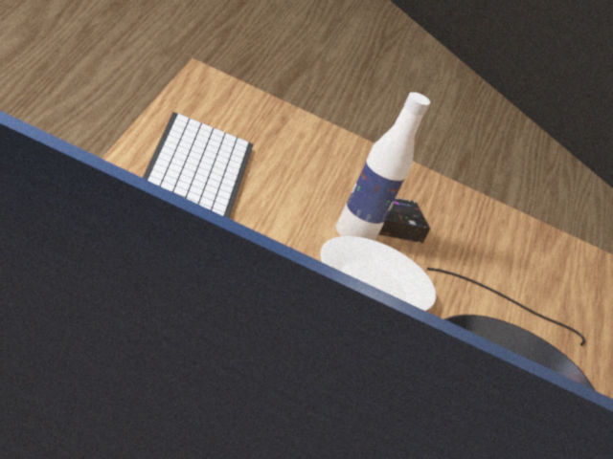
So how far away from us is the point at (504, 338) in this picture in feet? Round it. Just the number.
7
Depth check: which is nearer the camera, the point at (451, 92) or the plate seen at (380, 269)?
plate seen at (380, 269)
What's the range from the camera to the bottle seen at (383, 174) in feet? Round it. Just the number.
7
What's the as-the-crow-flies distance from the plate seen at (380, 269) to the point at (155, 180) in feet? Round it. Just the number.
1
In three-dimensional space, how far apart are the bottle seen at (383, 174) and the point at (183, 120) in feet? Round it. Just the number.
1
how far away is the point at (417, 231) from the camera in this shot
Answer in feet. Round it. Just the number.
7
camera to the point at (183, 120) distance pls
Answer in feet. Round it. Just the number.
7
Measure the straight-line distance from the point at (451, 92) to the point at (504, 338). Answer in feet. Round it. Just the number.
9
